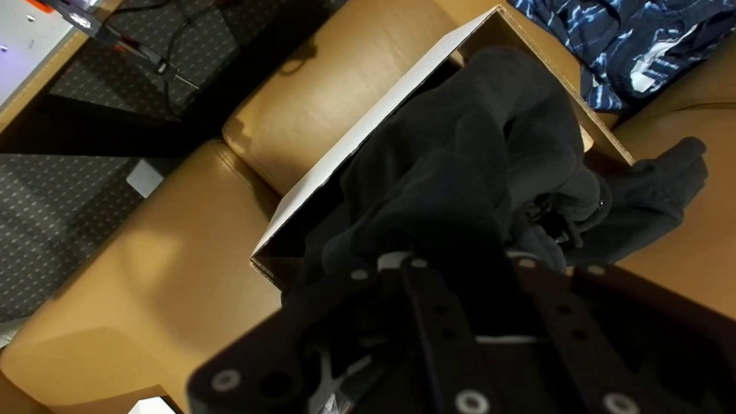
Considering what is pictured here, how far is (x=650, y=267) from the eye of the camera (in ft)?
1.661

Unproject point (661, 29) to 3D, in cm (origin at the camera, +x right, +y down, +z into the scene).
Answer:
(49.5, -30.4, 71.8)

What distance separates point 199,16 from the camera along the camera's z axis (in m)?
1.131

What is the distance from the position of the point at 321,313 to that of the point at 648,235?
52.2 centimetres

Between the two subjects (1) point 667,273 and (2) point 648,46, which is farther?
(2) point 648,46

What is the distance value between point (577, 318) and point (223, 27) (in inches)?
48.82

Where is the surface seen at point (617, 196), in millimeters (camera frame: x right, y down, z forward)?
(294, -13, 503)

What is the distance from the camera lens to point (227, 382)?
0.082 m

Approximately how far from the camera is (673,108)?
0.691m

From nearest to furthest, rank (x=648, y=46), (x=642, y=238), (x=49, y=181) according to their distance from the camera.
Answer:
(x=642, y=238) → (x=648, y=46) → (x=49, y=181)

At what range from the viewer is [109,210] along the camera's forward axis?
1197 mm

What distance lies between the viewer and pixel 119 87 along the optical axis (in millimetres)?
1148

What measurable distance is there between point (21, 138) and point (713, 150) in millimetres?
916

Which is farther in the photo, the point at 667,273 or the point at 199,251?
the point at 199,251

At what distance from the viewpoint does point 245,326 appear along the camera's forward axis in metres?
0.755

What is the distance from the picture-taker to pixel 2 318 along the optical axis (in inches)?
48.21

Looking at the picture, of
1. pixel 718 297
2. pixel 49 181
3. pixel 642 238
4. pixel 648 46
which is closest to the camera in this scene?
pixel 718 297

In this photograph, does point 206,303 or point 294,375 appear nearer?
point 294,375

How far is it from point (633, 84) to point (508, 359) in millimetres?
803

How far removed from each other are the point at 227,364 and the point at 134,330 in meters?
0.784

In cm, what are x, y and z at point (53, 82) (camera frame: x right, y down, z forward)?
(-34.7, -13.8, 46.2)

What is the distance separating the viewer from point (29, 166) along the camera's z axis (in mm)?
1180

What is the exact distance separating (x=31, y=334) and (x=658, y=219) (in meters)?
1.004
